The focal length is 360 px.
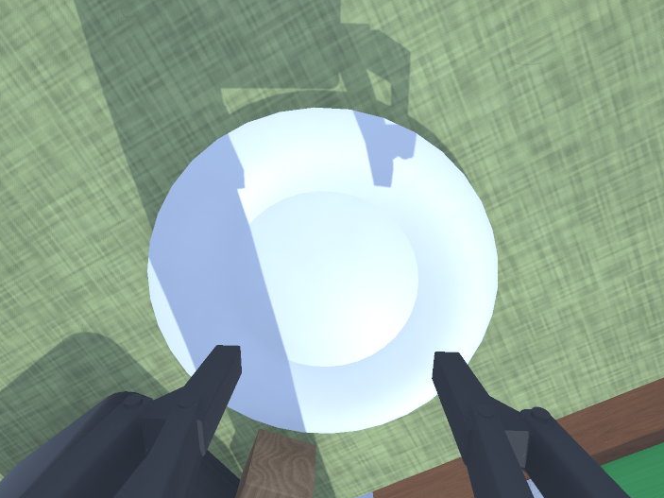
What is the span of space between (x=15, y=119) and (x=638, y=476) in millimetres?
1755

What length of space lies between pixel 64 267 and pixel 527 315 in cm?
30.5

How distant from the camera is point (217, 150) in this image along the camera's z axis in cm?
19.5

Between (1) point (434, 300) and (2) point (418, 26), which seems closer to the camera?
(2) point (418, 26)

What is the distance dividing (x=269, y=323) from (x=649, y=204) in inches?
9.79

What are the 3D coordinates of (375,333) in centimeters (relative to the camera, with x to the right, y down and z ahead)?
(2.9, 5.6, 24.1)

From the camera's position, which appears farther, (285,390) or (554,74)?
(285,390)

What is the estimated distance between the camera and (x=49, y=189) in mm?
218

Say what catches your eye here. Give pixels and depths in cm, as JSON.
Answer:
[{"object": "plate", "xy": [323, 266], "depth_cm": 22.7}, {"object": "cube", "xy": [278, 470], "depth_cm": 24.2}]

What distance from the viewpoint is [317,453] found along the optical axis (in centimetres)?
27.6

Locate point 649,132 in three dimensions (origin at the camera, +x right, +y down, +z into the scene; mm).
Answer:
(184, -67, 206)

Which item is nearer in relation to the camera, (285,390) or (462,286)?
(462,286)

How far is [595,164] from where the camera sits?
0.211 metres

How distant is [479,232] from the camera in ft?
0.684

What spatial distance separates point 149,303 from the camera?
0.240m

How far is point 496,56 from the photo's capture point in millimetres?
195

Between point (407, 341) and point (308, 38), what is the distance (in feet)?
0.629

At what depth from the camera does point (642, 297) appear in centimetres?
23.6
